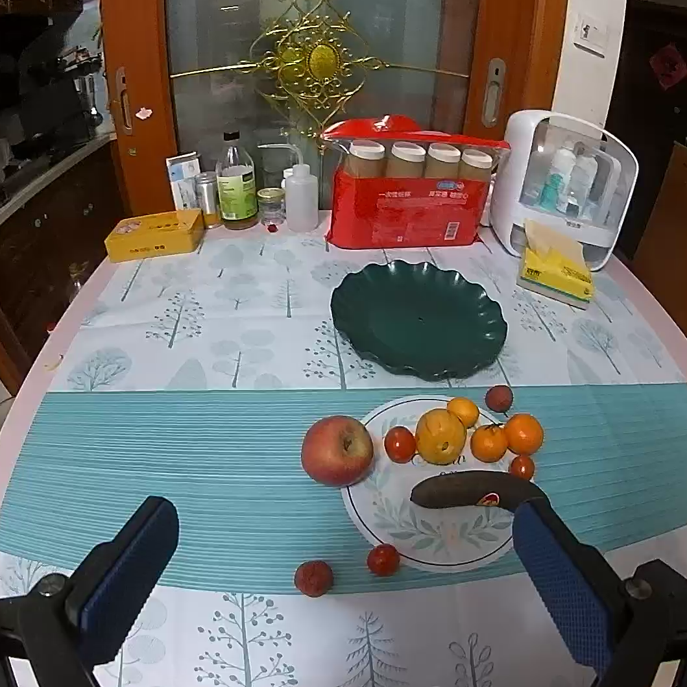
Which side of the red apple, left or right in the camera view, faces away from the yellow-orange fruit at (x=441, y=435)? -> left
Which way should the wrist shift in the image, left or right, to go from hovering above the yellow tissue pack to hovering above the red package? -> left
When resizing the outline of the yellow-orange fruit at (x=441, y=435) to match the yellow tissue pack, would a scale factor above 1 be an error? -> no
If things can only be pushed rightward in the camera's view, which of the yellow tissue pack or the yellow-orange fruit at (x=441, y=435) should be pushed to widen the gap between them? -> the yellow tissue pack
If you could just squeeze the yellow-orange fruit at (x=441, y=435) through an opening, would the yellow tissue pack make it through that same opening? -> no
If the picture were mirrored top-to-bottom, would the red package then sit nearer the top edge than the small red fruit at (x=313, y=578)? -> no
